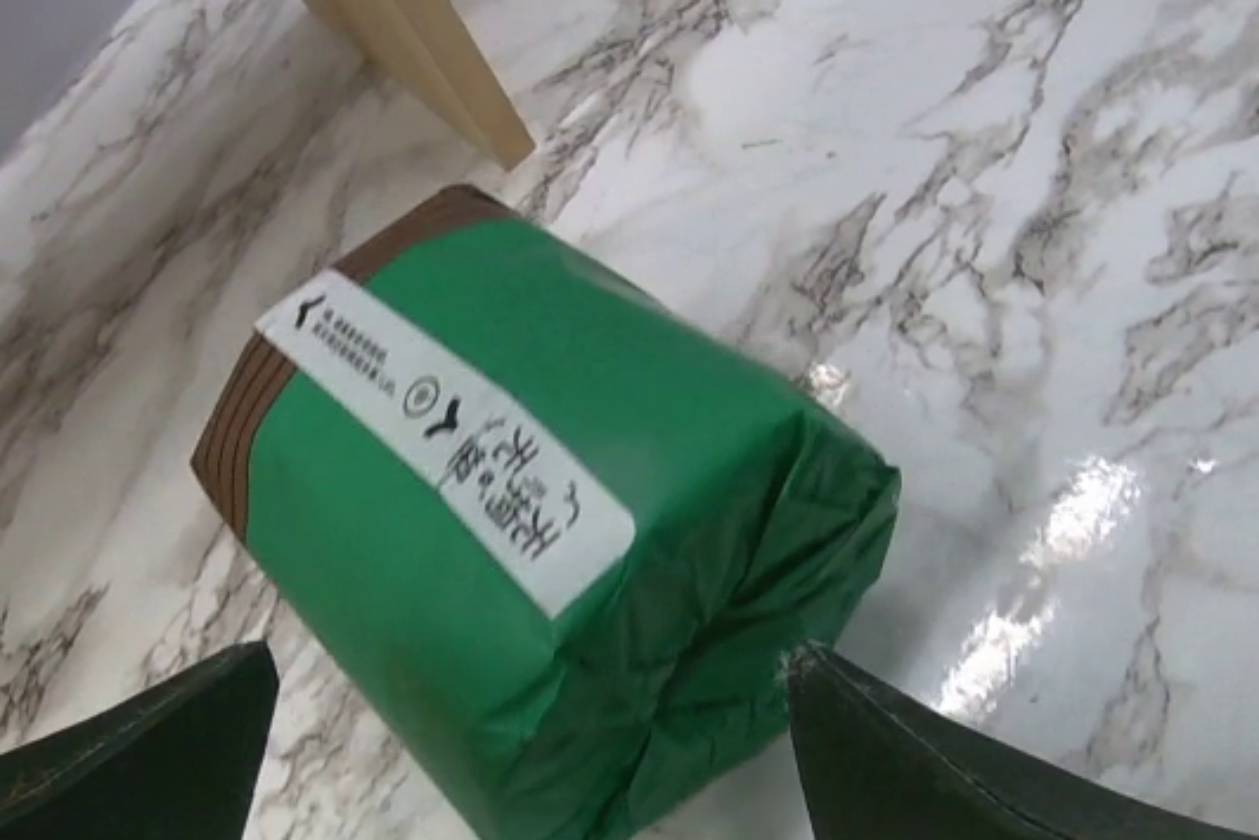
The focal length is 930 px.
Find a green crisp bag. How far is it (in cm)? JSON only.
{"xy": [557, 524], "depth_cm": 14.5}
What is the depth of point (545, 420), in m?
0.154
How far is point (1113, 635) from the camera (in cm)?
20.8
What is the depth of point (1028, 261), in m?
0.249
